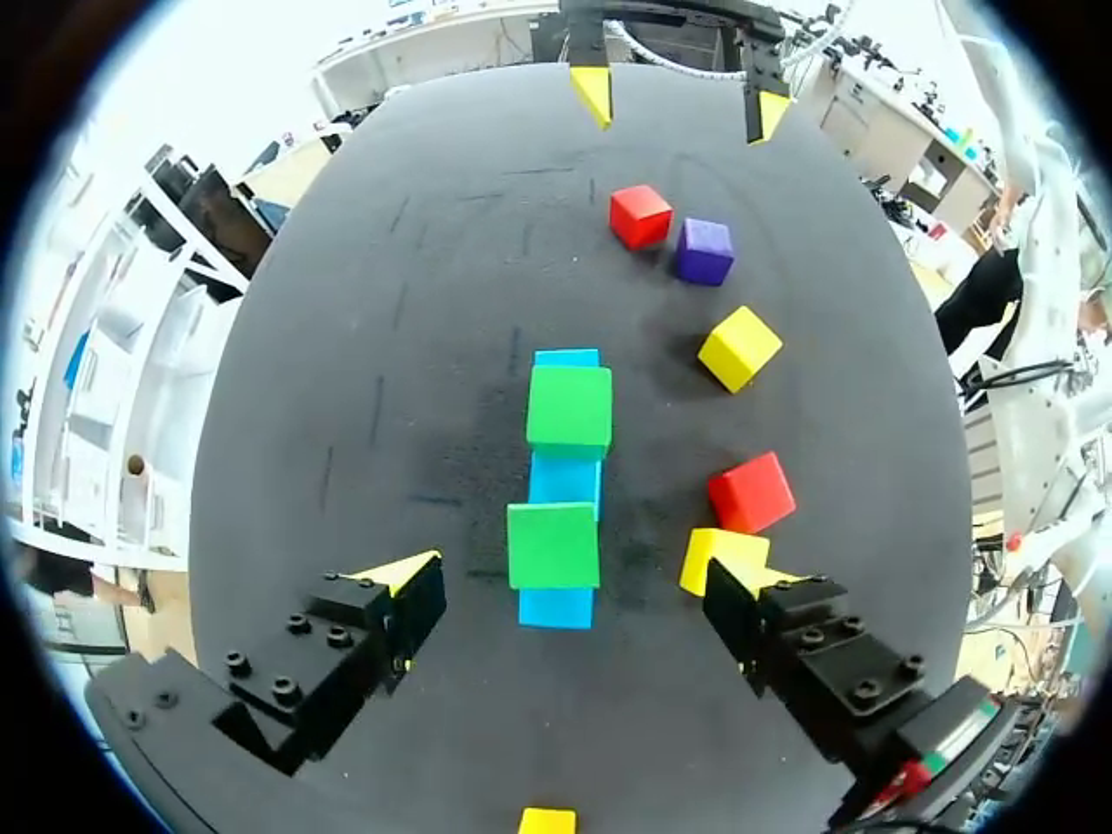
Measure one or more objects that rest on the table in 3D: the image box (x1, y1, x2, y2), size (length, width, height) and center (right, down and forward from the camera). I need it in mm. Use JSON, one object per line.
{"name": "yellow cube", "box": [698, 306, 782, 393], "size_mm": [33, 31, 31], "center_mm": [99, -36, 182]}
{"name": "purple cube", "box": [678, 219, 733, 287], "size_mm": [32, 32, 31], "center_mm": [91, -105, 205]}

